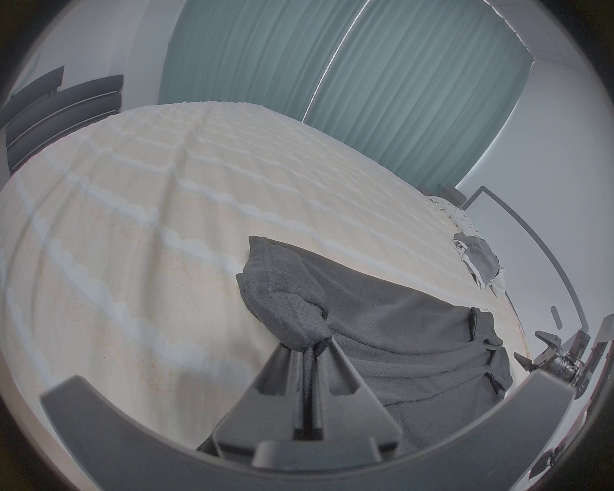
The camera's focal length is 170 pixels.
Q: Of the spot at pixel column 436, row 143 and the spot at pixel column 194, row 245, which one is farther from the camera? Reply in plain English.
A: The spot at pixel column 436, row 143 is deeper.
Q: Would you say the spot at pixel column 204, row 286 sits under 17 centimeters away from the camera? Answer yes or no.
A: Yes.
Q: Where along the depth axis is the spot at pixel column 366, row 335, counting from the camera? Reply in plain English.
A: 13 centimeters from the camera.
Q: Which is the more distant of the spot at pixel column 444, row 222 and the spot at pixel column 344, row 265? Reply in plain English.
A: That would be the spot at pixel column 444, row 222.
